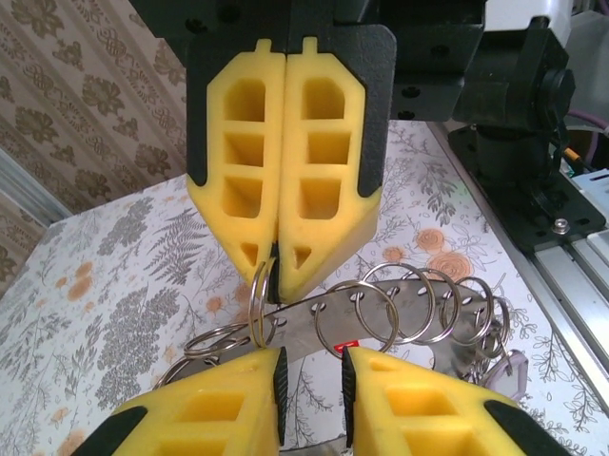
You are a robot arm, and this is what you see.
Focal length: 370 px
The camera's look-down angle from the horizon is 41 degrees.
